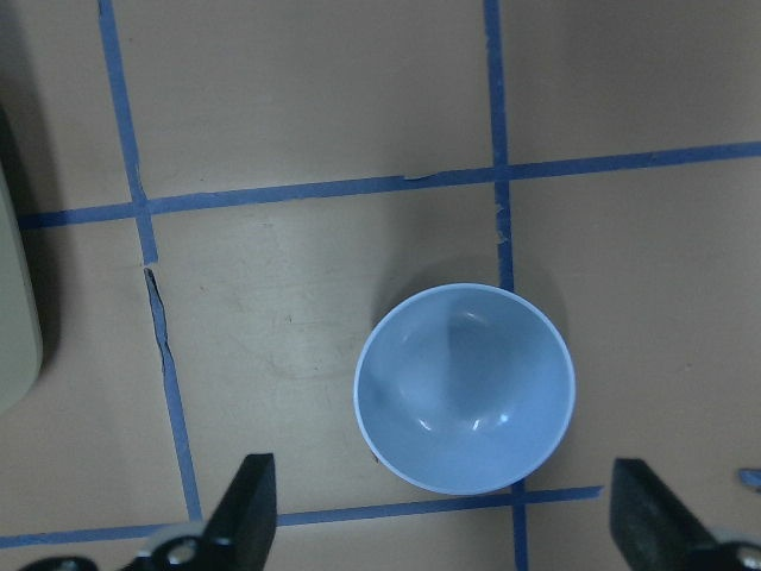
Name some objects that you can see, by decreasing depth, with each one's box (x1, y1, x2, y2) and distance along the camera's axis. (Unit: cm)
light blue bowl: [354, 283, 576, 495]; 38.7 cm
white plastic object: [0, 168, 42, 414]; 35.9 cm

